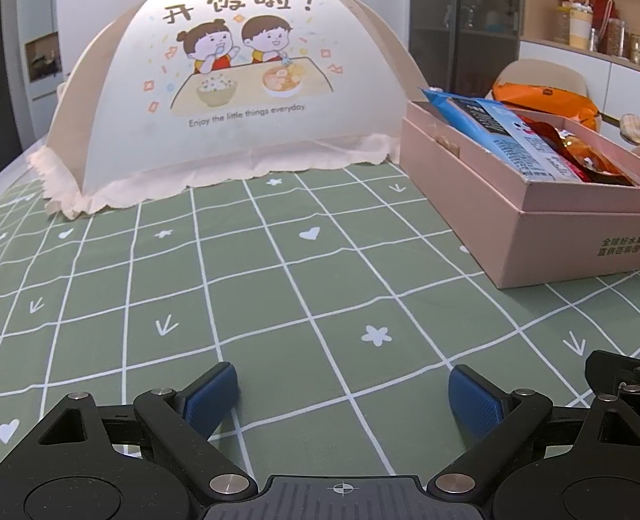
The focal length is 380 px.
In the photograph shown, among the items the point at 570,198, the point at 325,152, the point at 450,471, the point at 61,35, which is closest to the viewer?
the point at 450,471

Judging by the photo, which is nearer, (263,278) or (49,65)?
(263,278)

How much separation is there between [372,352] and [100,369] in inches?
5.29

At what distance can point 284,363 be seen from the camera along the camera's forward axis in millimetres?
166

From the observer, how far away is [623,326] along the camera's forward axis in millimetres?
170

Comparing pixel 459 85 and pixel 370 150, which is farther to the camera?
pixel 459 85

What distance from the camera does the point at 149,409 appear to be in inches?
3.35

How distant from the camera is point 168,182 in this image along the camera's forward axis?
33.9 centimetres

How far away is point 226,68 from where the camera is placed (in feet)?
1.161

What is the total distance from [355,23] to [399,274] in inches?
12.94

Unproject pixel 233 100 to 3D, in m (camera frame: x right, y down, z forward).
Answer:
(-0.088, -0.161, 0.356)

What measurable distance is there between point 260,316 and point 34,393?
0.429 ft

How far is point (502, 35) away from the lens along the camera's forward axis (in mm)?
1219

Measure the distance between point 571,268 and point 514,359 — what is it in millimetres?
87

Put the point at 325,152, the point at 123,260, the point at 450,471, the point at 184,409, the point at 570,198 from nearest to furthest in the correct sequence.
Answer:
1. the point at 450,471
2. the point at 184,409
3. the point at 570,198
4. the point at 123,260
5. the point at 325,152

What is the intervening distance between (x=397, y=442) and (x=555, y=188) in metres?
0.147

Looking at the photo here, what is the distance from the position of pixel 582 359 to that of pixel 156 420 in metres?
0.187

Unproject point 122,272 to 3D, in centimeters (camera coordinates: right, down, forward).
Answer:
(-13.1, 0.6, 23.0)

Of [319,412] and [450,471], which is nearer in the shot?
[450,471]

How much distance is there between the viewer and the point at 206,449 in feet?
0.229

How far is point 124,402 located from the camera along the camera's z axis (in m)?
0.147

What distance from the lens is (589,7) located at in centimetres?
85.8

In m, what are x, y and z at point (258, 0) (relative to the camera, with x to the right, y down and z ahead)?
(-0.076, -0.302, 0.367)
